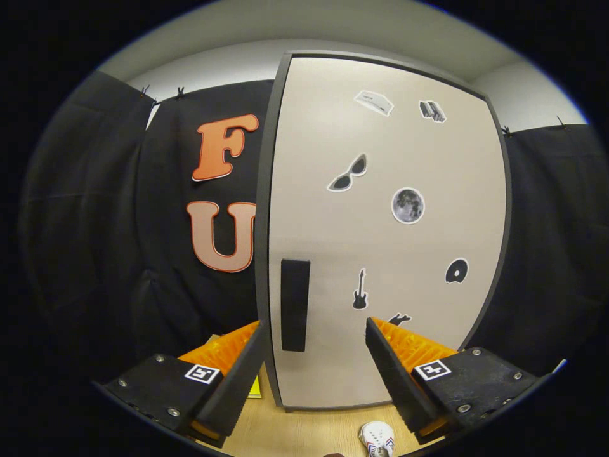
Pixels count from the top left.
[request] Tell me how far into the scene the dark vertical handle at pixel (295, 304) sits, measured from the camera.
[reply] The dark vertical handle at pixel (295, 304) sits about 23.0 centimetres away.
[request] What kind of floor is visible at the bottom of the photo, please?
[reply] Light wood-look floor
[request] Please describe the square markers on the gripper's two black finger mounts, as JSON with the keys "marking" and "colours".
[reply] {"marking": "square printed tags", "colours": ["black", "white"]}
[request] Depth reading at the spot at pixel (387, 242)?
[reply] I'd say 22.6 centimetres.
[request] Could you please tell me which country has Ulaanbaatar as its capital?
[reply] Mongolia
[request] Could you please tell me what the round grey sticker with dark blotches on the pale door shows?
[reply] The moon
